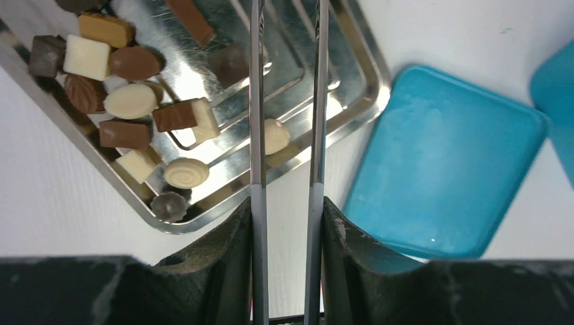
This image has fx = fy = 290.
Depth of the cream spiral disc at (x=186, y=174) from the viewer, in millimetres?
254 millimetres.
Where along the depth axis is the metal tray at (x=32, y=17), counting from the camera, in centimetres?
21.6 centimetres.
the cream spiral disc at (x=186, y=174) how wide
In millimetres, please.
26 millimetres.
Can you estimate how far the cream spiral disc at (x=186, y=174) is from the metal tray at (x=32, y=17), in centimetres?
16.0 centimetres.
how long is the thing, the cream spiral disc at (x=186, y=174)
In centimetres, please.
3.8 centimetres.
